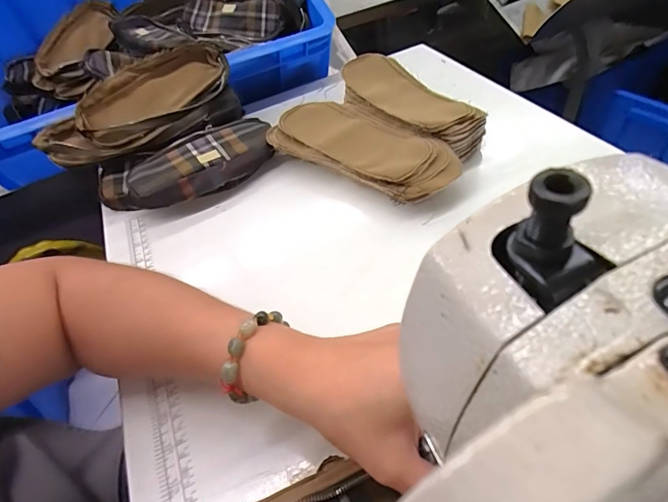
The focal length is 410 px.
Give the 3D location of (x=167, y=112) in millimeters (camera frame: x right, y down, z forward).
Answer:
(-204, -170, 501)

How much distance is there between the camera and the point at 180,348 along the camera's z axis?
26.7 centimetres

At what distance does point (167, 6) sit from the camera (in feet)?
2.41

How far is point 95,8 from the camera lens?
681 mm

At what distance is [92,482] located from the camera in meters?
0.39

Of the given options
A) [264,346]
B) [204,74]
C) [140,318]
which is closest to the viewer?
[264,346]

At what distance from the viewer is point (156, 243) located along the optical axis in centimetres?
44.0

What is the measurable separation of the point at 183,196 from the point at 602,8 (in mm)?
1090

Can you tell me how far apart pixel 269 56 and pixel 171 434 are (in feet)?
1.60

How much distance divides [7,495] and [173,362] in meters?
0.26

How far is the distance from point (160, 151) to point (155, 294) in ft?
0.83

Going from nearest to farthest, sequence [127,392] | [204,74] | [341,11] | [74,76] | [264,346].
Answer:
1. [264,346]
2. [127,392]
3. [204,74]
4. [74,76]
5. [341,11]

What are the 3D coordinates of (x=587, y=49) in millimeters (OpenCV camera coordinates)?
(688, -547, 1107)

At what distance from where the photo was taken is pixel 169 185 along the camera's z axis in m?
0.44

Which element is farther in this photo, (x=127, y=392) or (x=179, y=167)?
(x=179, y=167)

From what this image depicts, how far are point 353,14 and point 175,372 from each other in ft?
2.77

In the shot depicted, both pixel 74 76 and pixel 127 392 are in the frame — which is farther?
pixel 74 76

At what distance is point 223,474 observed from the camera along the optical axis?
0.894ft

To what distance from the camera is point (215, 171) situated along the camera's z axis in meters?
0.46

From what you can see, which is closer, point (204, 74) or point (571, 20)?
point (204, 74)

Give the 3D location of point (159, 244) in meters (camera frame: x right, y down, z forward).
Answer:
(-0.188, -0.007, 0.441)

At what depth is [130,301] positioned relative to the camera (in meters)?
0.28

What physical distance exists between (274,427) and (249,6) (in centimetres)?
60.2
